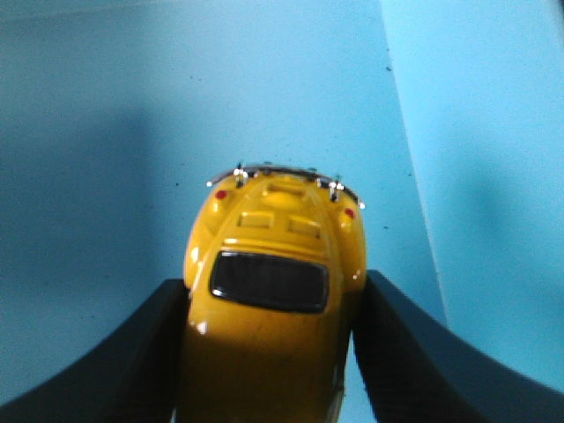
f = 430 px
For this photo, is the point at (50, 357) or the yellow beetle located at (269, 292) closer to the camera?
the yellow beetle located at (269, 292)
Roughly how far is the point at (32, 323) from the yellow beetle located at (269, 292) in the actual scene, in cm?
16.2 cm
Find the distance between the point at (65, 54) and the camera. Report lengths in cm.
22.7 cm
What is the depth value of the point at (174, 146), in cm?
21.8 cm
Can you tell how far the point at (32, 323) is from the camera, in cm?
20.0 cm
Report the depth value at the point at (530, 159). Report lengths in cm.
12.7 cm
